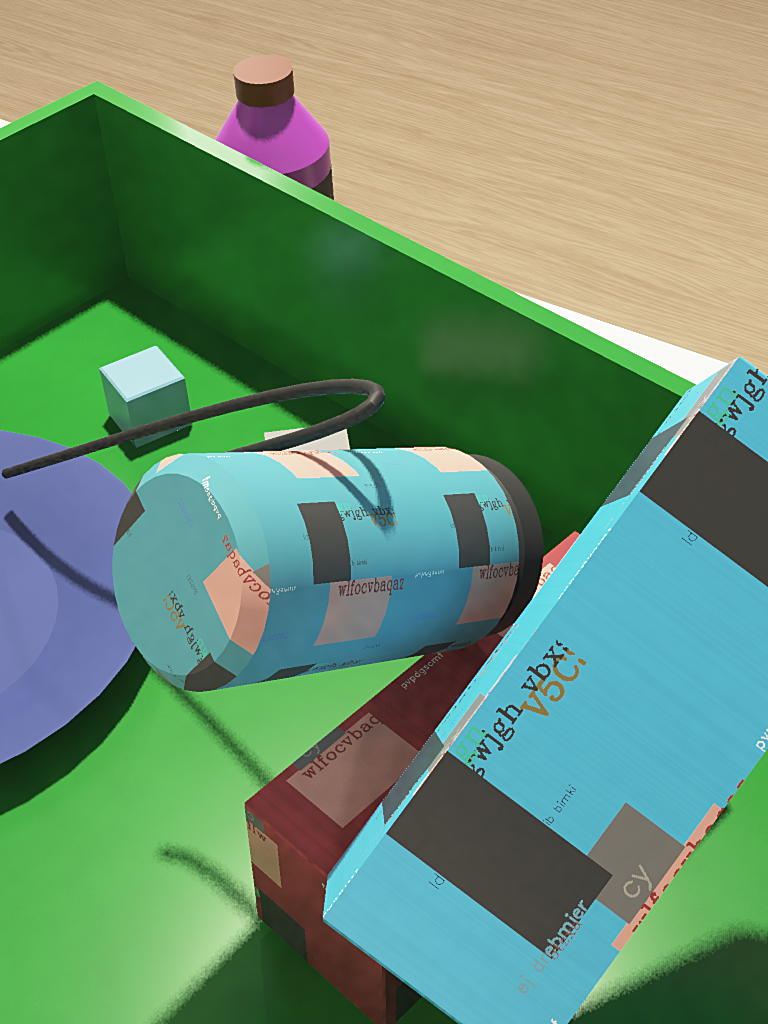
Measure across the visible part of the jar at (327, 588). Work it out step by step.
Actual size: about 7.3 cm
Endpoints: (324, 450), (330, 670)
Size in the image = sqrt((330 - 324)^2 + (670 - 450)^2) = 220 px
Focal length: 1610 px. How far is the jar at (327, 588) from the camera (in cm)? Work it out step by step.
Depth = focal length * actual size / size in the image = 1610 * 7.3 / 220 = 53.4 cm
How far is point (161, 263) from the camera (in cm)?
88.9
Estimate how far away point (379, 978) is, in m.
0.551
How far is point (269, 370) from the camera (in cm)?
85.7
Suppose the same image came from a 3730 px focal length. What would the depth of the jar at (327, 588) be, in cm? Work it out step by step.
Depth = focal length * actual size / size in the image = 3730 * 7.3 / 220 = 123.8 cm
